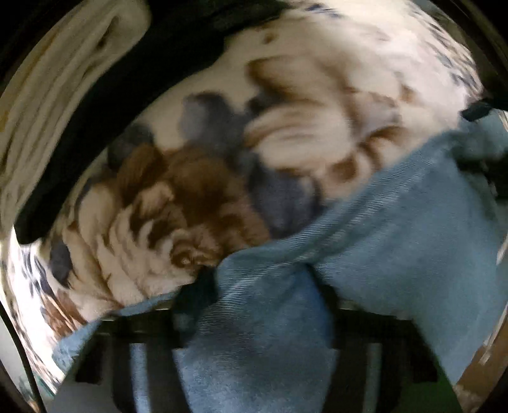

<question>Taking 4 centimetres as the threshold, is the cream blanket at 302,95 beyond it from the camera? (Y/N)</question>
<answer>Y</answer>
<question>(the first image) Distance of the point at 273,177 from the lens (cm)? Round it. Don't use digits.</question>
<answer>Ten centimetres</answer>
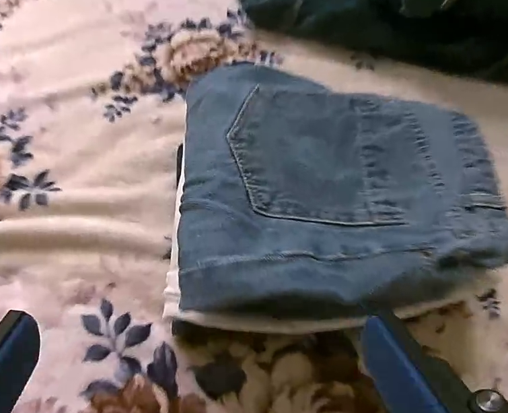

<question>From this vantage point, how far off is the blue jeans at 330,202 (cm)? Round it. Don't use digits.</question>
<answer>Thirty centimetres</answer>
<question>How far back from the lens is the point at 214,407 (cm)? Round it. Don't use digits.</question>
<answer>Thirty-four centimetres</answer>
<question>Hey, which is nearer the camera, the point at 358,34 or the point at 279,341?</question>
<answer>The point at 279,341</answer>
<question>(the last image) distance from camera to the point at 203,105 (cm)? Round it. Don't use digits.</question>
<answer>Thirty-five centimetres</answer>
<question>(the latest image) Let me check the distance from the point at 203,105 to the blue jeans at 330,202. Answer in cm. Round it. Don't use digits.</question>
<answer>Fourteen centimetres</answer>
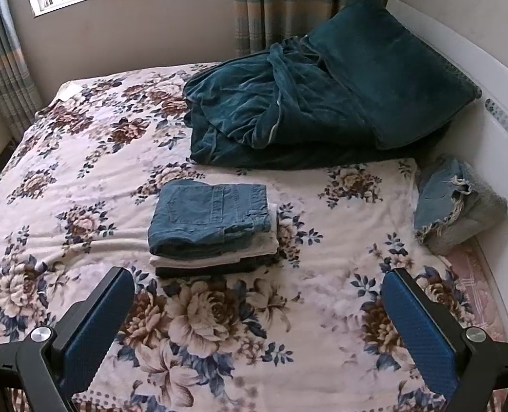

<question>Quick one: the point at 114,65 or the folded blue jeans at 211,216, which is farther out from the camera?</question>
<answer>The point at 114,65</answer>
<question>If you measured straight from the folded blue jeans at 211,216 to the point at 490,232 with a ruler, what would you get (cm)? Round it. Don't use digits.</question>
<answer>Eighty-one centimetres</answer>
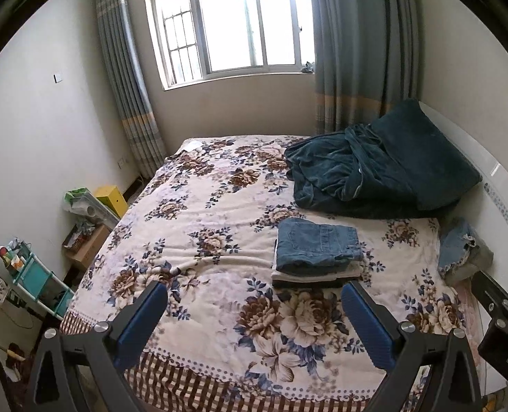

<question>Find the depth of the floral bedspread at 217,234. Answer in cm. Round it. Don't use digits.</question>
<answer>Eighty-eight centimetres</answer>
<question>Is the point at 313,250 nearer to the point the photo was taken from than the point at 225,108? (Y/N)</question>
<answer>Y</answer>
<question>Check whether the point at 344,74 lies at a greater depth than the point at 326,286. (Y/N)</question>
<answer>Y</answer>
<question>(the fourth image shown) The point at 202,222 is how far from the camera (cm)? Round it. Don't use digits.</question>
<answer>Ninety-four centimetres</answer>
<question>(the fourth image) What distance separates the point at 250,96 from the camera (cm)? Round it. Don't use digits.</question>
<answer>One hundred sixty-two centimetres</answer>
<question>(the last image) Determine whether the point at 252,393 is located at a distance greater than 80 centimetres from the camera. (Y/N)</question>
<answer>N</answer>
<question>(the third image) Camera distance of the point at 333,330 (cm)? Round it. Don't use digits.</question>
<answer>Sixty-one centimetres</answer>
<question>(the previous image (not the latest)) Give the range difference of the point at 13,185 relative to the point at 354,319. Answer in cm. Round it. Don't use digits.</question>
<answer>Thirty centimetres</answer>
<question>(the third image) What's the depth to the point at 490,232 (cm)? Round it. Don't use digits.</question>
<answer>Seventy centimetres</answer>
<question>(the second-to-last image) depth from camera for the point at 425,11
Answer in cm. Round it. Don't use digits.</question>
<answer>Ninety-six centimetres</answer>
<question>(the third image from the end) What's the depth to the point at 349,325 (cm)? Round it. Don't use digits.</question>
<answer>Thirty-three centimetres</answer>
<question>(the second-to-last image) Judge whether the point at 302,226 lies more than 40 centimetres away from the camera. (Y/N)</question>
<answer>Y</answer>
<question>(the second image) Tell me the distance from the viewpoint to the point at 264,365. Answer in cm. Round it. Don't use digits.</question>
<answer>Thirty-six centimetres</answer>
